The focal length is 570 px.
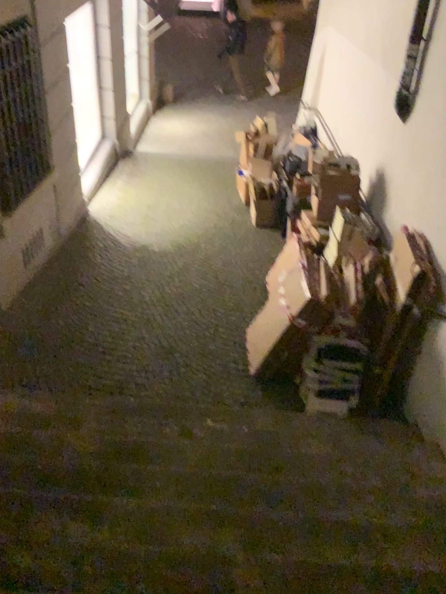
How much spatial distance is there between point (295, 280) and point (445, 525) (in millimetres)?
2319

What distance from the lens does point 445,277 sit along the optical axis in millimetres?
3720

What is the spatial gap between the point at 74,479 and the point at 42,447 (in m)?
0.40

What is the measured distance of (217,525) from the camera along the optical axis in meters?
2.59

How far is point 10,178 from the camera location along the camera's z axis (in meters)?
4.58

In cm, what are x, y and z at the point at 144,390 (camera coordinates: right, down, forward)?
(-58, 70, 430)

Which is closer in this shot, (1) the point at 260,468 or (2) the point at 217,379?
(1) the point at 260,468

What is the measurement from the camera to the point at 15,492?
2.77 m

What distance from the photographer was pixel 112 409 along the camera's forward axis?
3.94 meters

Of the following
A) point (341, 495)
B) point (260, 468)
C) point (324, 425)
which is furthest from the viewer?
point (324, 425)

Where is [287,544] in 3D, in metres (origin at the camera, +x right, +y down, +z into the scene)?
(0.28, 1.06, 2.50)

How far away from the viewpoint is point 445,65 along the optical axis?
12.1 feet

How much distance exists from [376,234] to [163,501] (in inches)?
118

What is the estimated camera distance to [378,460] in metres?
3.47

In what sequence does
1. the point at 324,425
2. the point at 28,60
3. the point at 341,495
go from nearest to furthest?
the point at 341,495 < the point at 324,425 < the point at 28,60

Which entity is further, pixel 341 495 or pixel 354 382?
pixel 354 382

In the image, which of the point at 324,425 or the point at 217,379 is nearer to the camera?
the point at 324,425

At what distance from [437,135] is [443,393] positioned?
1.70m

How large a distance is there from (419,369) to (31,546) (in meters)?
2.87

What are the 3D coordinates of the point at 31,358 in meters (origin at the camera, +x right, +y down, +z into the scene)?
(-1.55, 0.50, 4.66)

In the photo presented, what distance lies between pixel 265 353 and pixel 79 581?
251cm

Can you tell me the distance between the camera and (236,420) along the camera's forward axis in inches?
157

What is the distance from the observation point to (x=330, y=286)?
4.37m
